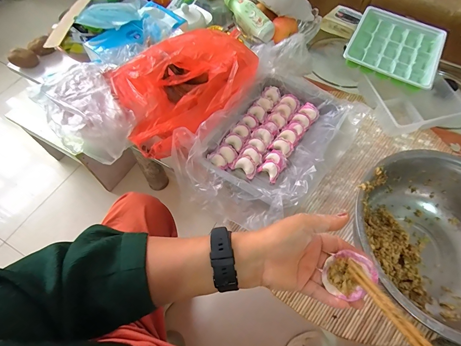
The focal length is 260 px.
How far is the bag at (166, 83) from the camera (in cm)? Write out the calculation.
Edge pixels: (129, 139), (244, 44)
Real span ~ 31.3 cm
Apparent span = sqrt((244 - 129)**2 + (139 - 44)**2) = 149 px
Distance from the camera = focal length * real span / apparent span = 260 * 31.3 / 149 = 54.6 cm
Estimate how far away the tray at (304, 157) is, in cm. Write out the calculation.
Edge pixels: (315, 86), (207, 201)
Real span ~ 33.5 cm
Apparent span = sqrt((315 - 207)**2 + (201 - 86)**2) = 158 px
Distance from the camera = focal length * real span / apparent span = 260 * 33.5 / 158 = 55.1 cm
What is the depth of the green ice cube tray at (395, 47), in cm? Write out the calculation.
Edge pixels: (353, 33), (439, 62)
Real span ~ 21.5 cm
Apparent span = sqrt((439 - 353)**2 + (62 - 33)**2) = 91 px
Distance from the camera = focal length * real span / apparent span = 260 * 21.5 / 91 = 61.4 cm
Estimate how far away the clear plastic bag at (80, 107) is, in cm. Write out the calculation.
Edge pixels: (61, 70), (114, 162)
Real span ~ 19.9 cm
Apparent span = sqrt((114 - 61)**2 + (162 - 70)**2) = 106 px
Distance from the camera = focal length * real span / apparent span = 260 * 19.9 / 106 = 48.8 cm
